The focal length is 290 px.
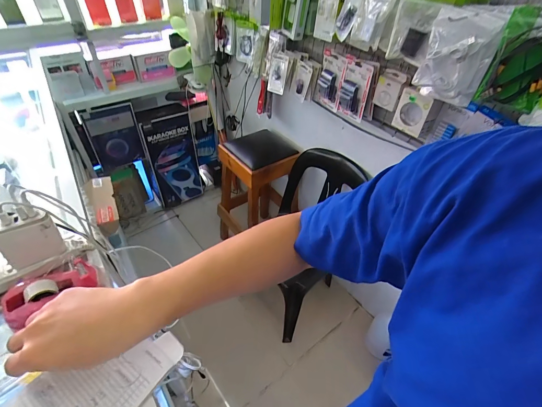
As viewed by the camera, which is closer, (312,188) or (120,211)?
(312,188)

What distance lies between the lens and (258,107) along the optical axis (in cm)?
141.5

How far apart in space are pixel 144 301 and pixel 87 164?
146.6cm

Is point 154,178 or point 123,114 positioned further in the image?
point 154,178

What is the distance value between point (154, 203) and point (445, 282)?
207.7 centimetres

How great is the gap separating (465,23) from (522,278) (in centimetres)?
62.1

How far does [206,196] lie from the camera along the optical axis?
2.163 meters

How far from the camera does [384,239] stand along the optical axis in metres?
0.282

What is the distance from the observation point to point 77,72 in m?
1.478

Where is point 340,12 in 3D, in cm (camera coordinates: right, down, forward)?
(17.7, -48.5, 74.7)

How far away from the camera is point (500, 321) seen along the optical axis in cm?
17.7

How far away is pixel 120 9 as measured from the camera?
150.5cm

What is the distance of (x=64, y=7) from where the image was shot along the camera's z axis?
127.6 cm

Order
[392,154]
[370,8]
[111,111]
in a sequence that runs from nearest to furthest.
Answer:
[370,8], [392,154], [111,111]

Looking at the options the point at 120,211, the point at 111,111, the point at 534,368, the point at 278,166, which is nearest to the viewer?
the point at 534,368

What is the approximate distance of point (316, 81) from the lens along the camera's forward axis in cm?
108.5

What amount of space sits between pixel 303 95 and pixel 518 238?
1.066 meters

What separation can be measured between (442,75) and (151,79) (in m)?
1.562

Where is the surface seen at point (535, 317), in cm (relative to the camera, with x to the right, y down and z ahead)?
(14.8, 6.4, 16.4)

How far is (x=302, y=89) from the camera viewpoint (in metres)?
1.154

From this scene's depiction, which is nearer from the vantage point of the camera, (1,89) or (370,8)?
(370,8)

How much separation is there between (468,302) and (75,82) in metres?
1.835

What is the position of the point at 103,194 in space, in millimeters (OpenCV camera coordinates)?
(-654, -33, 1146)
